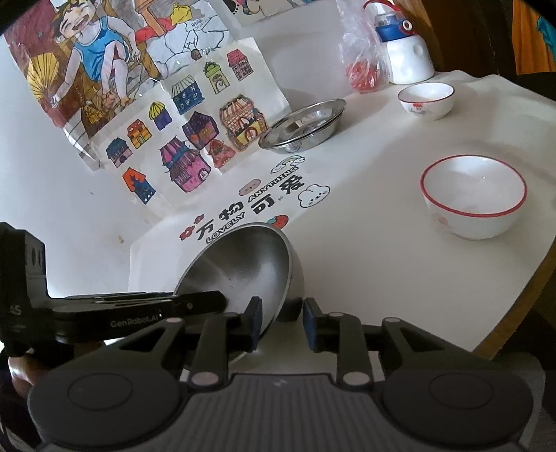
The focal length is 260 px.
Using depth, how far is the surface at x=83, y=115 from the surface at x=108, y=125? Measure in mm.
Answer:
62 mm
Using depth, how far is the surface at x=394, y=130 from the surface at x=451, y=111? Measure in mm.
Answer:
102 mm
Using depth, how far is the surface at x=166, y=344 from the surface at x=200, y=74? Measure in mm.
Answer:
475 mm
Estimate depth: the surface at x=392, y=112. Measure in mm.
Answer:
358 mm
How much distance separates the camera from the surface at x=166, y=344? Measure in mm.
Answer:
70 mm
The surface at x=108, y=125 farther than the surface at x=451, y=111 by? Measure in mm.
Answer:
87 mm
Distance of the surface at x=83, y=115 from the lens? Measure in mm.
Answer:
336 mm
